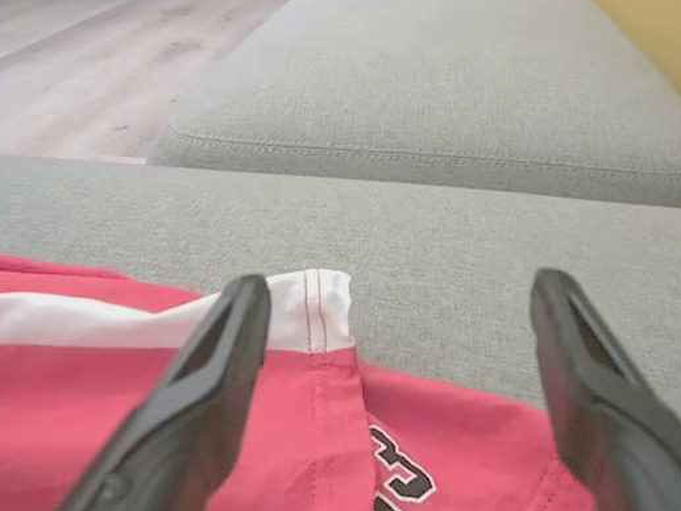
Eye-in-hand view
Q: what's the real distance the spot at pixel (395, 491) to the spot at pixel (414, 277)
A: Approximately 138 millimeters
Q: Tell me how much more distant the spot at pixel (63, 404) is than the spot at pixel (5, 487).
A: Approximately 35 millimeters
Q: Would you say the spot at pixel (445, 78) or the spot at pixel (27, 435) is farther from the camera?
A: The spot at pixel (445, 78)
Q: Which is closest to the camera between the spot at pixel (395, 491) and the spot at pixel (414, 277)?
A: The spot at pixel (395, 491)
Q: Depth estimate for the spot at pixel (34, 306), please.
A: Approximately 219 millimeters
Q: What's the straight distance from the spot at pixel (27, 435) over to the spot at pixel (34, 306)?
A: Approximately 45 millimeters
